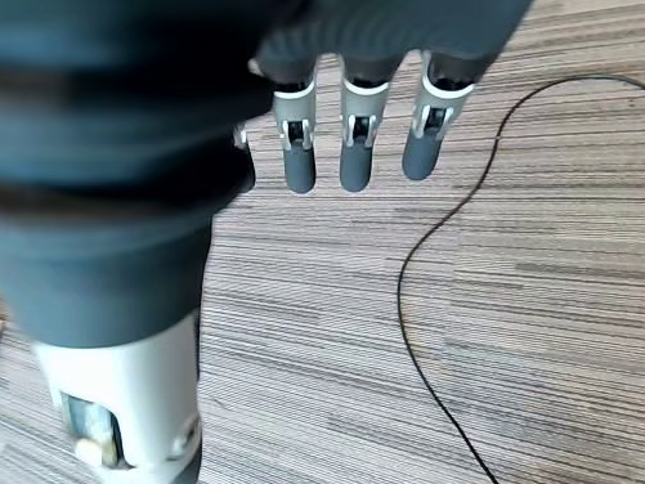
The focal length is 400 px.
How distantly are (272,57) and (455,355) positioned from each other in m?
0.616

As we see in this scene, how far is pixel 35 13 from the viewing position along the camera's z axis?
0.037 m

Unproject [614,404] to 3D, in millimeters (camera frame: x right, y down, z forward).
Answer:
(366, 206, 542)

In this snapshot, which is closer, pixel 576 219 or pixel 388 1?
pixel 388 1

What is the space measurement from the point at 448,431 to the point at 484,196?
0.366 m

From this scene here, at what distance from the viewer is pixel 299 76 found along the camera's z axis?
0.404 feet

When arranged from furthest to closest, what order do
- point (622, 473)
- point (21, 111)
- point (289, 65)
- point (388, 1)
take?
point (622, 473) > point (289, 65) > point (388, 1) > point (21, 111)

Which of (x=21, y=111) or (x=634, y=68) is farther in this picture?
(x=634, y=68)

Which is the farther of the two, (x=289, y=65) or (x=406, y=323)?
(x=406, y=323)

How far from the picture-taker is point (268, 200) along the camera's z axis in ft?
2.739

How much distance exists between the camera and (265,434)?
667 mm

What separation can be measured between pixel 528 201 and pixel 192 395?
0.690 meters

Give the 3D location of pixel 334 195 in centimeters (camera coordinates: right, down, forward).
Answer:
(2.1, -8.9, 78.7)

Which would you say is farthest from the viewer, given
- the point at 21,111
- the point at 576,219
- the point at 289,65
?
the point at 576,219

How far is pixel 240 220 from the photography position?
0.840m

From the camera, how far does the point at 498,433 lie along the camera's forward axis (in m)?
0.568

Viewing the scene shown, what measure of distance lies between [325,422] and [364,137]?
22.85 inches

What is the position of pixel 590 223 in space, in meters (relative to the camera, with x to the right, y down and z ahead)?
(0.376, -0.025, 0.624)

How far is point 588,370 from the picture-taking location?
56.2 centimetres

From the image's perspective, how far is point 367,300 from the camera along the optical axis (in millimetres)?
692

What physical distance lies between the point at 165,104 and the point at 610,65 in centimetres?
83.4

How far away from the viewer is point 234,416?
694mm

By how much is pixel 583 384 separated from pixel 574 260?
168mm
